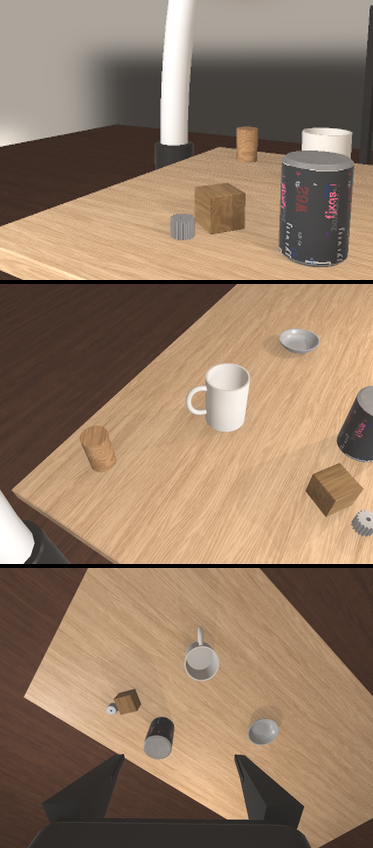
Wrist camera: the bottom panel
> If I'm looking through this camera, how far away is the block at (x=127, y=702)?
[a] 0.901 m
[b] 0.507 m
[b] 0.507 m
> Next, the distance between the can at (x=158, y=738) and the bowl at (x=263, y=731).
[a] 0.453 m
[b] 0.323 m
[b] 0.323 m
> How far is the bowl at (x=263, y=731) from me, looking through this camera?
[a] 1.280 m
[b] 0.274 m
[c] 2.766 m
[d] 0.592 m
[d] 0.592 m
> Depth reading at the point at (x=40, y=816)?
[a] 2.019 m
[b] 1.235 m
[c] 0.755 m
[a] 2.019 m
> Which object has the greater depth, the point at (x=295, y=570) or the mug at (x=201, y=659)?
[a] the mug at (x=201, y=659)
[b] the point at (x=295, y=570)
[b] the point at (x=295, y=570)
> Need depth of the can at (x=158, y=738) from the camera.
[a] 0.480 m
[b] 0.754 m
[a] 0.480 m
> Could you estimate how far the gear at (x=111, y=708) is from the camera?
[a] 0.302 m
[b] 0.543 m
[b] 0.543 m
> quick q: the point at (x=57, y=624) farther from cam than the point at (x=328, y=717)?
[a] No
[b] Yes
[b] Yes
